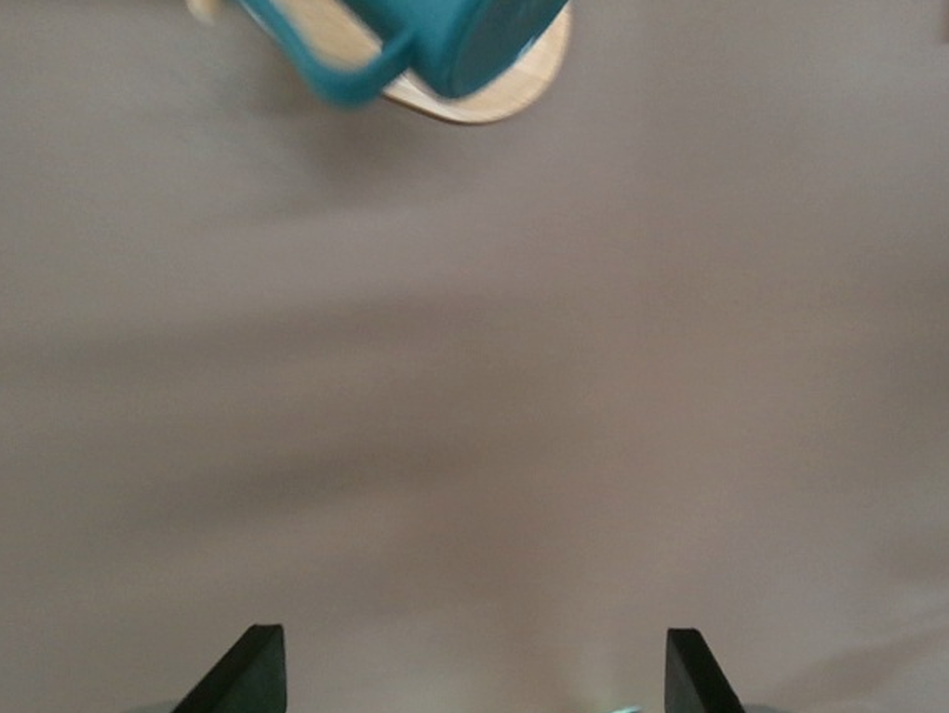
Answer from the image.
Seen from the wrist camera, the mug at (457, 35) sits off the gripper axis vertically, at 19 cm up.
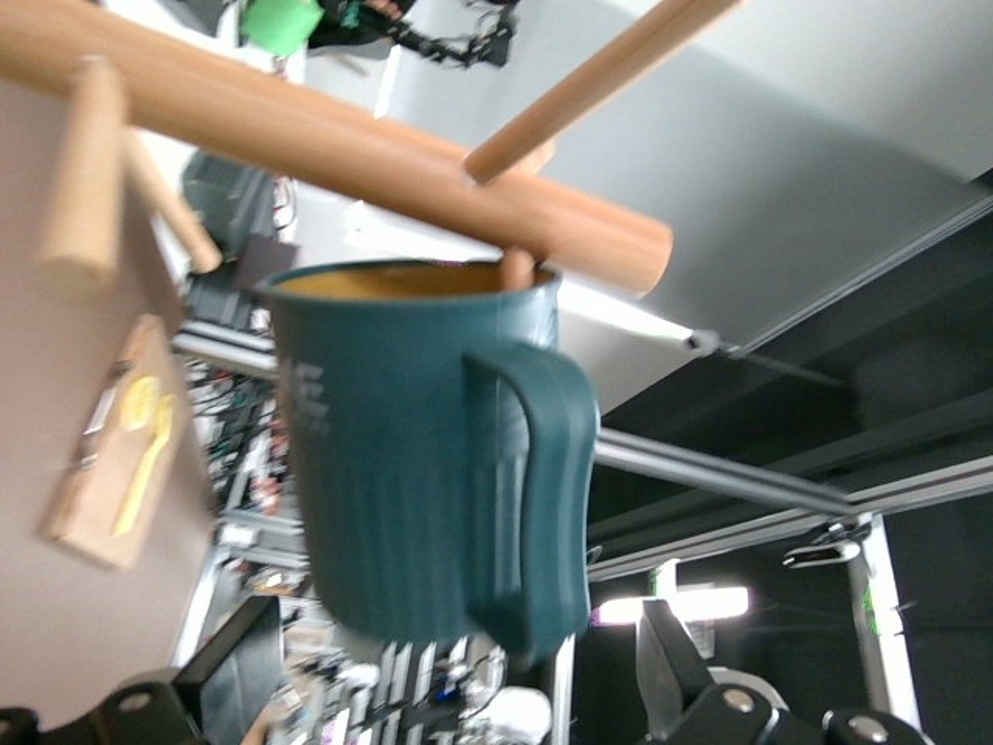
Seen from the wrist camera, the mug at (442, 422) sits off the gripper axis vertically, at 5 cm up.
